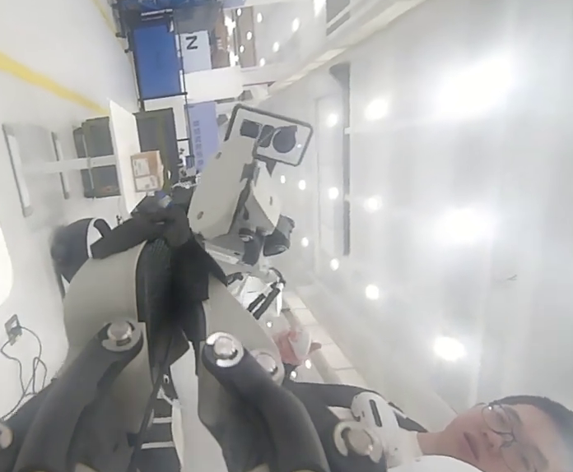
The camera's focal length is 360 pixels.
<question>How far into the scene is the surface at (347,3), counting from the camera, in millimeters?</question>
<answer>5850 mm</answer>
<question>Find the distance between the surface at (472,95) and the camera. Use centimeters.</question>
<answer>482.3 cm</answer>
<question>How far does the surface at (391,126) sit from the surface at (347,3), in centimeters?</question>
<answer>189.3 cm</answer>
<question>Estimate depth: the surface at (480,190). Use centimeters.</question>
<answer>475.3 cm</answer>
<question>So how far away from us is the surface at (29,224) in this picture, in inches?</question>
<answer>68.6 in</answer>
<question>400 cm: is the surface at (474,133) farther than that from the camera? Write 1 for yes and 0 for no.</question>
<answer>1</answer>
